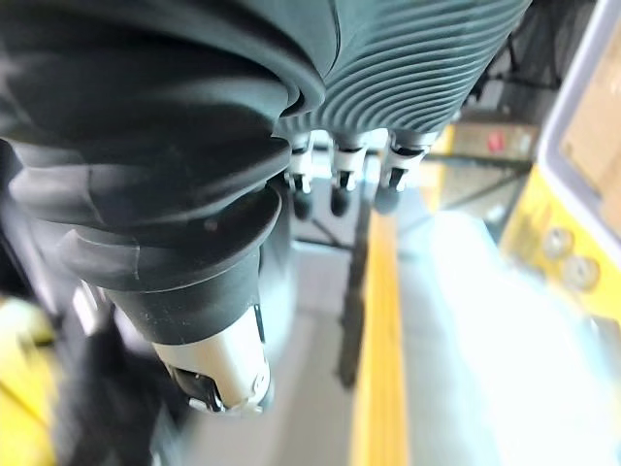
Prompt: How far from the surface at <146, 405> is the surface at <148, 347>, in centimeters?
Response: 3.1

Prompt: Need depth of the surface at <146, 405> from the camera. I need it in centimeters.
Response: 14.4

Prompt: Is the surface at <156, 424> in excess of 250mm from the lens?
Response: no

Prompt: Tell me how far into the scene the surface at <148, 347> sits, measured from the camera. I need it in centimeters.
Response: 16.4

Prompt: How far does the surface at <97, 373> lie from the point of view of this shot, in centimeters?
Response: 16.6

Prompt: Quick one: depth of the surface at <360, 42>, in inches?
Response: 2.1

